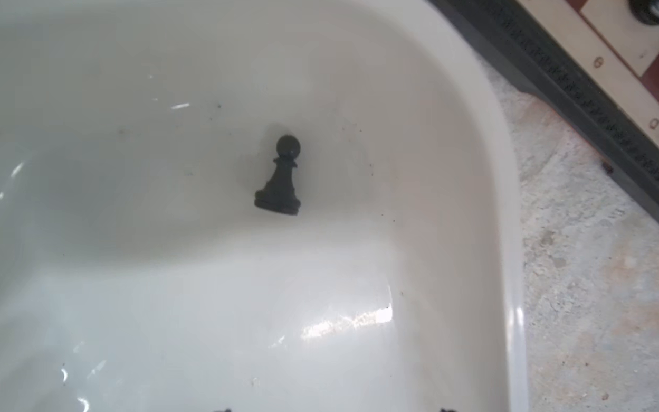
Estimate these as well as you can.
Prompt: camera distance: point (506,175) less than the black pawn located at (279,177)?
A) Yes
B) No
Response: A)

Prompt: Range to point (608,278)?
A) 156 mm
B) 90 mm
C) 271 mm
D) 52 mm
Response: A)

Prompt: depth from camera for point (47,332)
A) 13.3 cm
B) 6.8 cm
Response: A)

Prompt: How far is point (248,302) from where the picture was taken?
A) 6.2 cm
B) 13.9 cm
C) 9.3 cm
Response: B)

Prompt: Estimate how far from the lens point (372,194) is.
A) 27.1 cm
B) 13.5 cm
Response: B)

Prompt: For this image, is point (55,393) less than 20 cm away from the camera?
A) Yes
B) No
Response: A)

